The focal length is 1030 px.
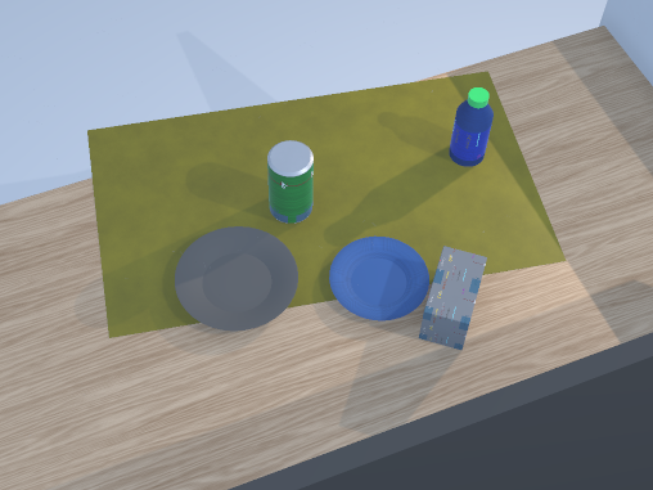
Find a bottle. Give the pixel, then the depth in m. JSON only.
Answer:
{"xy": [472, 129], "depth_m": 1.543}

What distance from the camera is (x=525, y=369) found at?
141.8cm

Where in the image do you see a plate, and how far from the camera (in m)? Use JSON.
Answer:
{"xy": [379, 278], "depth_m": 1.491}

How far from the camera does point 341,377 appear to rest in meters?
1.40

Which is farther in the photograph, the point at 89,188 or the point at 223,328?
the point at 89,188

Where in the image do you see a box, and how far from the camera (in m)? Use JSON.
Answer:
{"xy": [451, 297], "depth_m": 1.393}

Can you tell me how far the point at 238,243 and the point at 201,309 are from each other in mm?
124

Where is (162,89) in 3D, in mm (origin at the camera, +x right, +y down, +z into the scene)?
(-467, -443, 2917)

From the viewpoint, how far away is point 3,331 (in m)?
1.43

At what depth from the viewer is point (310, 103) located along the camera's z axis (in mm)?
1684

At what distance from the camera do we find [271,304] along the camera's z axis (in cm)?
145.4

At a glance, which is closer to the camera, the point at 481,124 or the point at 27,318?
the point at 27,318

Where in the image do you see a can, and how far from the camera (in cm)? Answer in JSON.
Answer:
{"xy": [291, 181], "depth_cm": 145.9}

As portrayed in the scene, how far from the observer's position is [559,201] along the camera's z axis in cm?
158.2

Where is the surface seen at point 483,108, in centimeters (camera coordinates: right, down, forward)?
(23.3, -20.1, 152.9)

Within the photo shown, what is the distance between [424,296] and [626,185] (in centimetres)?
38.9

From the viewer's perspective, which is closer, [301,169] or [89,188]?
[301,169]

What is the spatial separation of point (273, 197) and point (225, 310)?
18.3 cm

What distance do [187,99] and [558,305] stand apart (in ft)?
5.48

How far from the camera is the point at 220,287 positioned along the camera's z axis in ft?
4.84

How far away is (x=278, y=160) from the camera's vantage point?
1459 mm
